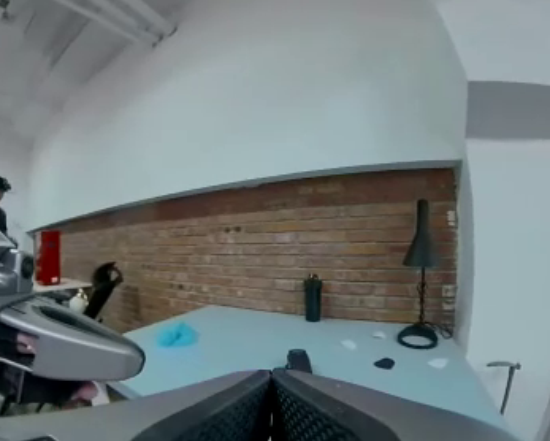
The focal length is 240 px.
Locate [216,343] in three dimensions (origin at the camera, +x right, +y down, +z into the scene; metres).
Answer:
(-0.210, 0.431, 0.763)

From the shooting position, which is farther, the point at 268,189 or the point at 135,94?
the point at 135,94

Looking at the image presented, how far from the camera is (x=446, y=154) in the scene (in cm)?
79.5

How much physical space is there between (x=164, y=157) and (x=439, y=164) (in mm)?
1478

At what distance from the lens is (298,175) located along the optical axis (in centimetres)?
107.5

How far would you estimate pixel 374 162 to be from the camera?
90.8 centimetres

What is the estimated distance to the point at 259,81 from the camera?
1187 mm

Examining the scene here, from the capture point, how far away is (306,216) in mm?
1145

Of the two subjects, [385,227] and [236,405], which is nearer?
[236,405]

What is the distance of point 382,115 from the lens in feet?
2.986

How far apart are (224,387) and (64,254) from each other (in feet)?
11.356

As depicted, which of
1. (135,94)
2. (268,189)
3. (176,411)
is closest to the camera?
(176,411)

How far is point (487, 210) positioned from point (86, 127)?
10.472ft

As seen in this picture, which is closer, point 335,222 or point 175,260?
point 335,222

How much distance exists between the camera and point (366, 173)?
1.049m

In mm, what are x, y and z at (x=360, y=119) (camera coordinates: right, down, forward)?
(353, -425, 948)

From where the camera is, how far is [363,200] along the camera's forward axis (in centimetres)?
104.3

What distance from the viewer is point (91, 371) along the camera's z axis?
10.7 centimetres

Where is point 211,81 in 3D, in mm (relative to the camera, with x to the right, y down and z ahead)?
(-374, -838, 1336)

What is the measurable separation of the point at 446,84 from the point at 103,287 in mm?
2068

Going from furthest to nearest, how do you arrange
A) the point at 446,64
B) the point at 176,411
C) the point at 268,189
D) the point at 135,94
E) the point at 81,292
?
the point at 135,94 → the point at 81,292 → the point at 268,189 → the point at 446,64 → the point at 176,411

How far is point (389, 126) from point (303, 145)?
14.37 inches

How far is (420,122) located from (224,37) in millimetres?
1284
